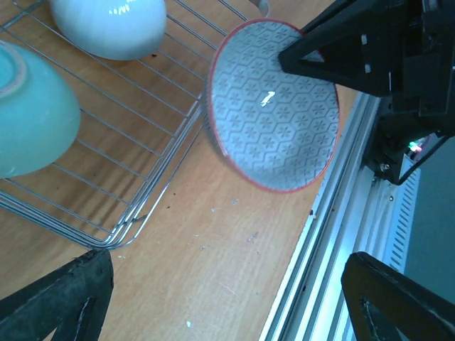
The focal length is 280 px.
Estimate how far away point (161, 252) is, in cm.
27.7
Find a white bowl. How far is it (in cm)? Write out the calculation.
Position in the image: (119, 30)
Opposite edges: (60, 30), (165, 30)
Apparent size = 165 - 60 = 105 px
Real size ≈ 10.6 cm
Depth = focal length * real size / apparent size = 280 * 10.6 / 105 = 28.3 cm
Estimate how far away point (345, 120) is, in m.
0.468
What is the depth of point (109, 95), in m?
0.311
